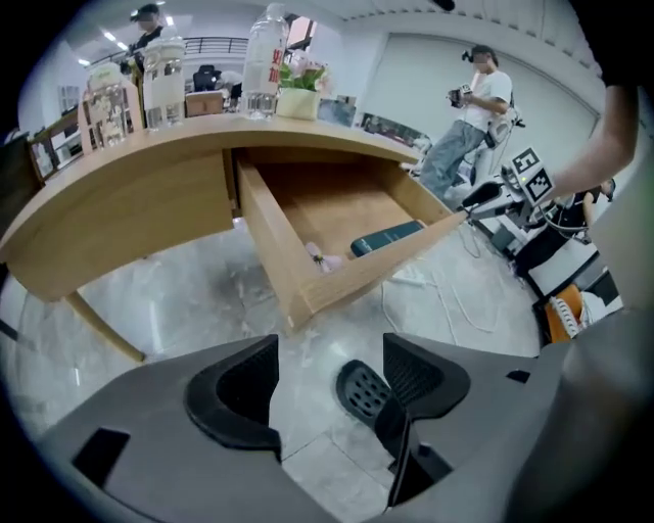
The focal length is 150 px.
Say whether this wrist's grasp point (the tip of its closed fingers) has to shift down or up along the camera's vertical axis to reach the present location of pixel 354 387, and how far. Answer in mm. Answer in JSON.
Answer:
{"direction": "down", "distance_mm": 256}

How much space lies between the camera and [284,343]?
1.294ft

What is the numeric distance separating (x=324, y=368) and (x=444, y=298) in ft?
2.077

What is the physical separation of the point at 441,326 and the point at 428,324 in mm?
78

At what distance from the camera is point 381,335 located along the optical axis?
47.5 cm

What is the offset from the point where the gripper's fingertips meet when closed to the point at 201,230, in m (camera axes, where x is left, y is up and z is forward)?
(0.176, 0.092, 0.055)

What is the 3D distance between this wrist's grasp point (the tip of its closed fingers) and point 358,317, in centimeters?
42.4

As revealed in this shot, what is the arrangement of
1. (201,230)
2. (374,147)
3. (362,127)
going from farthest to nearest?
(362,127) → (374,147) → (201,230)

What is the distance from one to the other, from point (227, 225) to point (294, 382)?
398 mm

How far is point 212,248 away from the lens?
52.2 cm

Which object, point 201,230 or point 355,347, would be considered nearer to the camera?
point 201,230

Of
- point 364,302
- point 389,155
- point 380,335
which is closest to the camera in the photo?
point 389,155

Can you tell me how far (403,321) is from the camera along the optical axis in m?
0.527

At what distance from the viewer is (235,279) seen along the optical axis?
1.557 ft

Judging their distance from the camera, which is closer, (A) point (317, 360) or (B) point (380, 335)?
(A) point (317, 360)

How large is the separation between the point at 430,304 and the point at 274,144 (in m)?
0.756

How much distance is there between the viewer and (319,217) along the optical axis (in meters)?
0.229

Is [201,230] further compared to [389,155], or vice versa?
[389,155]

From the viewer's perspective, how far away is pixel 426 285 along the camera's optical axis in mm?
672

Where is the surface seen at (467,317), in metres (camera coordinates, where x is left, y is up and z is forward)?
(-0.679, -0.285, 0.599)

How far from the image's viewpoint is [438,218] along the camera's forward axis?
0.953 ft

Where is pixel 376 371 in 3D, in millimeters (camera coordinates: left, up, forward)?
(-136, -334, 397)

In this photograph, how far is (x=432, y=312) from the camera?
0.582m

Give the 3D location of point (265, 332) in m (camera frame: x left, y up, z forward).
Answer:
(0.189, -0.207, 0.400)

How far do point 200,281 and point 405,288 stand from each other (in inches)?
31.07

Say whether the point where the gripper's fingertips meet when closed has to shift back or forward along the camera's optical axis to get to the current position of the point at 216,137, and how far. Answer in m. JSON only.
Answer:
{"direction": "back", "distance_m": 0.019}
